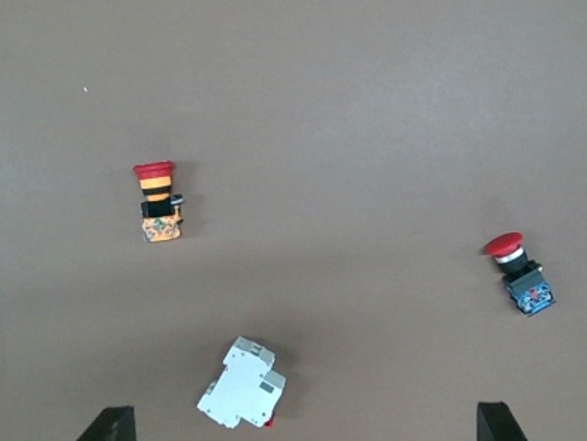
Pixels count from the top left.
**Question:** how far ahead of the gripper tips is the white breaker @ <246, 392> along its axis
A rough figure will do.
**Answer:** 0.39 metres

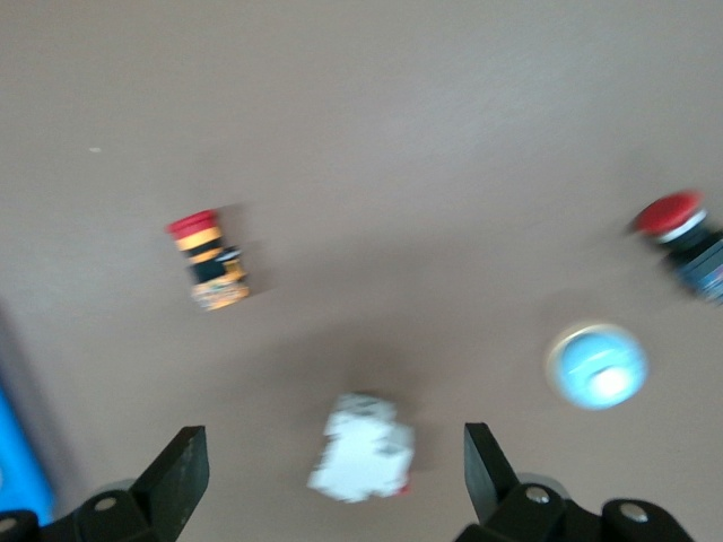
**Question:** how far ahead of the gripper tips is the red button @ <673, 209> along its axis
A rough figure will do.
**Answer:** 0.14 metres

